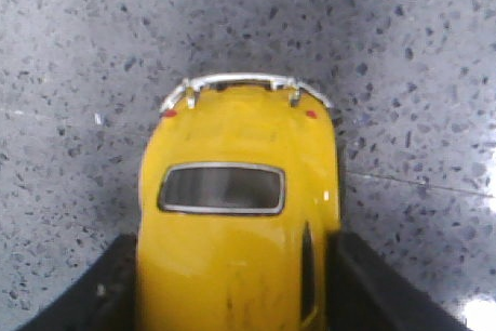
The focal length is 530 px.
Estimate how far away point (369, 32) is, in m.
0.128
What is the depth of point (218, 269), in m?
0.095
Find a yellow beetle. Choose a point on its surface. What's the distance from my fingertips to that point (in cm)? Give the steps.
Where the fingertips would meet: at (234, 301), depth ~ 11.6 cm
Yellow beetle: at (239, 176), depth ~ 10.1 cm
Forward = object depth - fingertip depth = 10.1 - 11.6 = -1.5 cm
Right of the fingertips ~ 0.1 cm
Down from the fingertips ~ -2.8 cm
Straight-line distance = sqrt(forward**2 + right**2 + down**2) = sqrt((-1.5)**2 + 0.1**2 + (-2.8)**2) = 3.2 cm
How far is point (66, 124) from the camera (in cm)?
15.3
